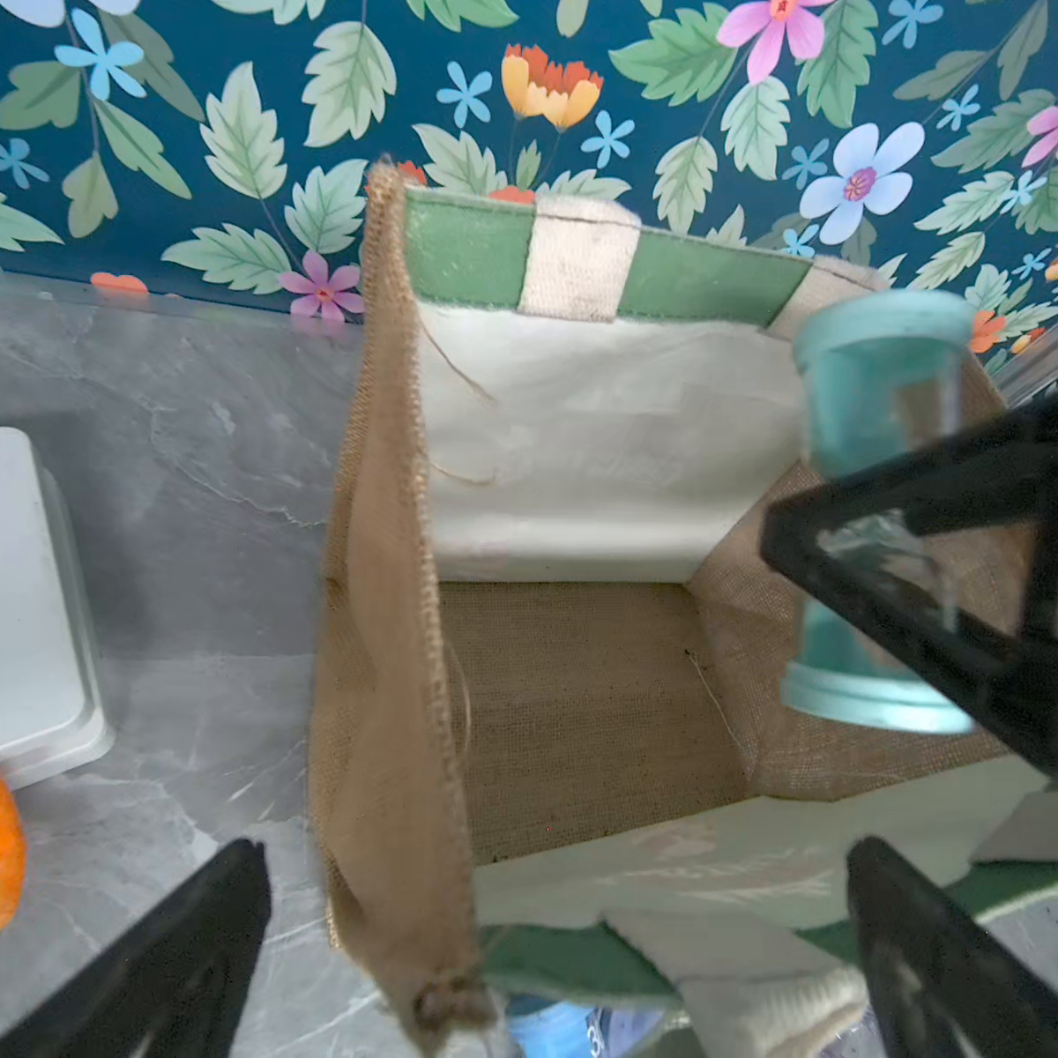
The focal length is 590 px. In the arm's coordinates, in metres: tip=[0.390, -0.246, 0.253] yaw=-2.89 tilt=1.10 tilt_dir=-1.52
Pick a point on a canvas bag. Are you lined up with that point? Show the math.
Canvas bag: at (586, 817)
Spot straight below the gripper: (387, 926)
Error right in the picture ≈ 0.100 m
Error up in the picture ≈ 0.050 m
Picture right, in the arm's axes = (cos(yaw), sin(yaw)) = (cos(-2.89), sin(-2.89)) = (-0.969, -0.249)
Picture up, in the arm's axes = (-sin(yaw), cos(yaw)) = (0.249, -0.969)
Move = error right × picture right + error up × picture up = 0.100 × (-0.969, -0.249) + 0.050 × (0.249, -0.969) = (-0.084, -0.073) m
New position = tip + move = (0.390, -0.246) + (-0.084, -0.073) = (0.306, -0.319) m
Length of the move = √((-0.084)² + (-0.073)²) = 0.111 m
Lined up (within 0.02 m)? 0.111 ≥ 0.02, so no
